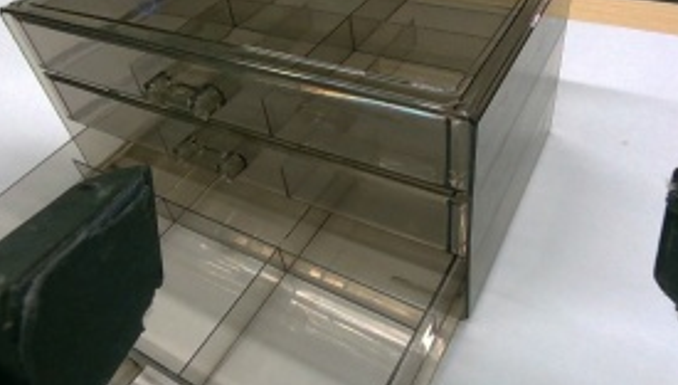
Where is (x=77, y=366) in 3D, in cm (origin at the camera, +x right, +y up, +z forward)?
(-3.1, -2.0, 6.6)

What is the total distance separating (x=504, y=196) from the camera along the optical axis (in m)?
0.22

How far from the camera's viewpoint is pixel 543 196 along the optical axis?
0.26 m

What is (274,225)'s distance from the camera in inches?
9.74

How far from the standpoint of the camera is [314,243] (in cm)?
24.0

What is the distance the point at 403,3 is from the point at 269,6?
2.85 inches

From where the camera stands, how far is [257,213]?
0.814 feet

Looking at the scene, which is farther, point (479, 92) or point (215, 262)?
point (215, 262)

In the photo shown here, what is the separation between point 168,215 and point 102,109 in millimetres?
63

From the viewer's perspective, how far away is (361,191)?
0.656 feet

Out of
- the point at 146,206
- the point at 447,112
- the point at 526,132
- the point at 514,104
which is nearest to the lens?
the point at 146,206

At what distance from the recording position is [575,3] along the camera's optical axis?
1.420 feet

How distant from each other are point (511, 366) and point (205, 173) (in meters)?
0.15

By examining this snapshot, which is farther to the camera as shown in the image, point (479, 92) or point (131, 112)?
point (131, 112)

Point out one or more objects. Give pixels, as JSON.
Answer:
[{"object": "small clear handle", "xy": [176, 87]}]

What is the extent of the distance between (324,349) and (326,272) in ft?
0.12

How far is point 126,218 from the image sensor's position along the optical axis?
0.247ft

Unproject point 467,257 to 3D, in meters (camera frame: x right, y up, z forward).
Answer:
(0.046, -0.023, 0.193)
